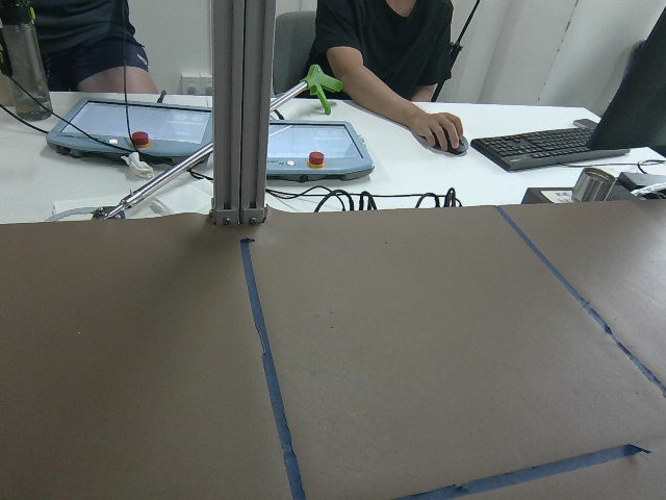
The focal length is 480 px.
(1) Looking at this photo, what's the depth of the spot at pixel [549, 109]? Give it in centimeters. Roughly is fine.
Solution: About 147 cm
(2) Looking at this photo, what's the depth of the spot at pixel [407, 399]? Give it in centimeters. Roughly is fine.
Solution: About 45 cm
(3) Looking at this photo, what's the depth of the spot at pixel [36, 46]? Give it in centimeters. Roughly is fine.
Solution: About 93 cm
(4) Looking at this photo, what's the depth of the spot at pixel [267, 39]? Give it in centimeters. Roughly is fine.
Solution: About 50 cm
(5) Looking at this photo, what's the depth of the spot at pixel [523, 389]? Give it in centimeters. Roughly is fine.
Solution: About 48 cm
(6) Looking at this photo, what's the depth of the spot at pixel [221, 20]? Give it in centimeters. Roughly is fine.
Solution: About 48 cm
